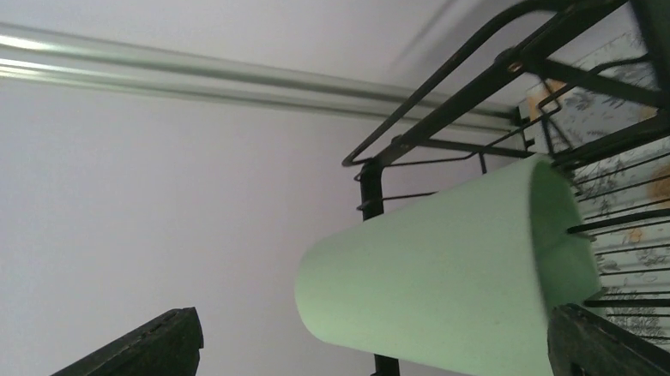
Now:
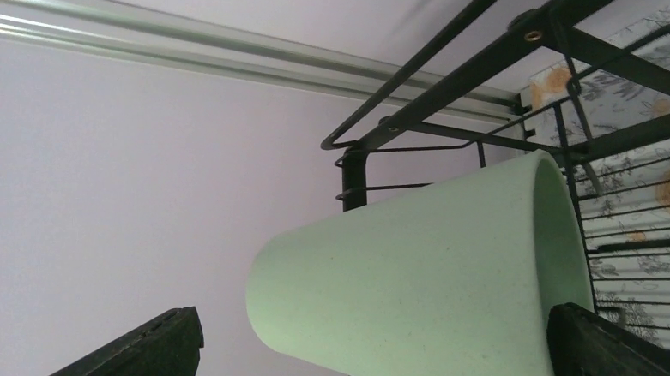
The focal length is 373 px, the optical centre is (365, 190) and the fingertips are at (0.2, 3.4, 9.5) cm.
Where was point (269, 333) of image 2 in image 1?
[316, 326]
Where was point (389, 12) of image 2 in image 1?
[396, 43]
